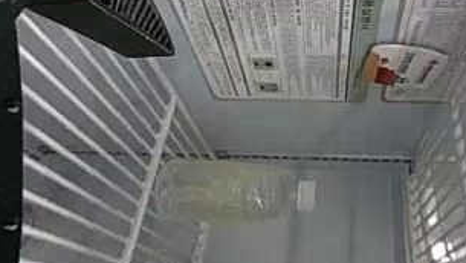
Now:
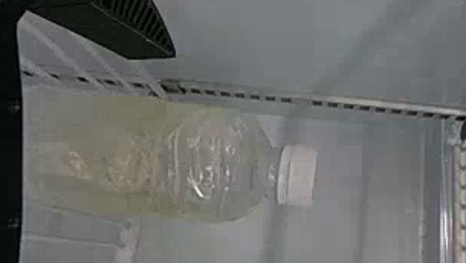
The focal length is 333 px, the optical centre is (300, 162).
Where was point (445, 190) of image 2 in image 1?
[405, 207]
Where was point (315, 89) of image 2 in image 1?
[313, 150]
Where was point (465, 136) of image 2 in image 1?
[411, 172]
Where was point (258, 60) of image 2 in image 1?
[278, 136]
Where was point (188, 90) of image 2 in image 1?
[232, 156]
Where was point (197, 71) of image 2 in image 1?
[239, 144]
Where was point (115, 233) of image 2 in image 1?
[191, 250]
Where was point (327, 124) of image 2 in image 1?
[323, 171]
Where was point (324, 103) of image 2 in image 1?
[319, 158]
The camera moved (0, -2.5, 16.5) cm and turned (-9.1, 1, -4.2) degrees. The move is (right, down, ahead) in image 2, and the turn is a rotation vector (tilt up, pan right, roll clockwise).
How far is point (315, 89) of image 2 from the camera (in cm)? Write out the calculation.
Match in image 1: (313, 150)
Lens distortion: small
Without the rotation = (313, 150) rotated by (9.1, -1, 4.2) degrees = (310, 97)
Disparity in y = 97 - 89 = 8 px, too small to triangulate
Estimated depth ≈ 28.3 cm
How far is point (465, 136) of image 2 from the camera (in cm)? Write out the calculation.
Match in image 1: (411, 172)
Lens distortion: small
Without the rotation = (411, 172) rotated by (9.1, -1, 4.2) degrees = (406, 127)
Disparity in x = 406 - 465 = -59 px
Pixels from centre = 406 - 300 = 106 px
Depth = (focal length × move right - pixels from centre × move ahead) / disparity = (333 × 0 - 106 × 16.5) / (-59) = (0 - 1749) / (-59) = -1749 / (-59) = 29.6 cm
